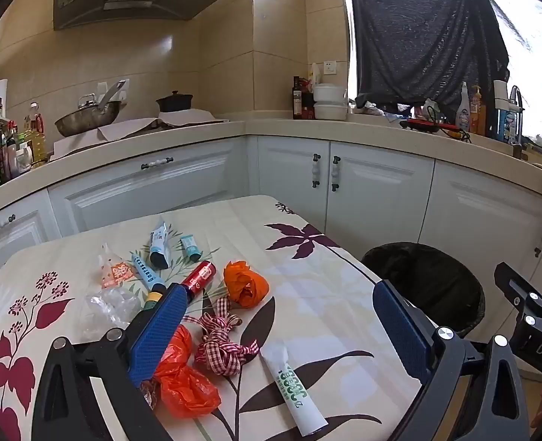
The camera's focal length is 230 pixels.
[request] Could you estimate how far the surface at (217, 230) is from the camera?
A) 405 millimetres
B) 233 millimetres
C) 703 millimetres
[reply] A
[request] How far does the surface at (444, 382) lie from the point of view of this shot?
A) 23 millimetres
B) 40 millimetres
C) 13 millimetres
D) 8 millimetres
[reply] B
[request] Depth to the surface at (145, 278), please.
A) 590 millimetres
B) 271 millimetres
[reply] B
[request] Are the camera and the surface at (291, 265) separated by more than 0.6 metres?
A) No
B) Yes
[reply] A
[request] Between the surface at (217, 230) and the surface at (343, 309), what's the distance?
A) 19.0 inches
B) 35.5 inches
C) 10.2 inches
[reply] C
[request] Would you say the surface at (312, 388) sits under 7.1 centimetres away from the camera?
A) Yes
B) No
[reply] B
